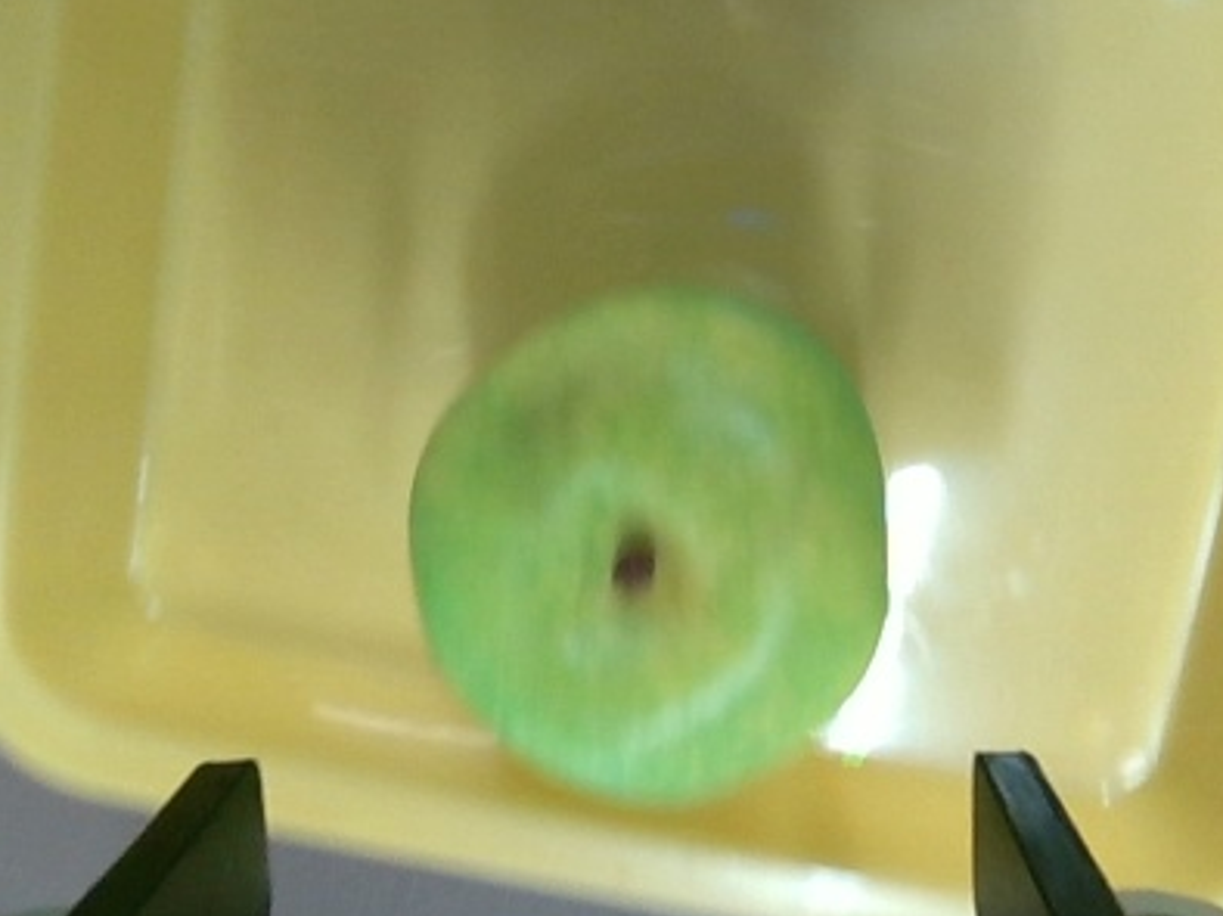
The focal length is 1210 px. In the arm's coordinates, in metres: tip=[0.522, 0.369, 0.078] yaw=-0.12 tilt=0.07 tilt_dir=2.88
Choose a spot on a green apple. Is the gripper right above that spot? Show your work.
Green apple: pixel (653, 544)
Spot straight below the gripper: (629, 742)
Gap right in the image ~ 0.004 m
Gap up in the image ~ 0.030 m
Image right, in the arm's axes = (cos(yaw), sin(yaw)) = (cos(-0.12), sin(-0.12)) = (0.993, -0.120)
Image up, in the arm's axes = (-sin(yaw), cos(yaw)) = (0.120, 0.993)
Move = gap right * image right + gap up * image up = 0.004 * (0.993, -0.120) + 0.030 * (0.120, 0.993) = (0.008, 0.029) m
Target = tip + move = (0.522, 0.369) + (0.008, 0.029) = (0.530, 0.398) m
Length of the move = sqrt(0.008**2 + 0.029**2) = 0.030 m
Lined up (within 0.02 m)? 0.030 >= 0.02, so no
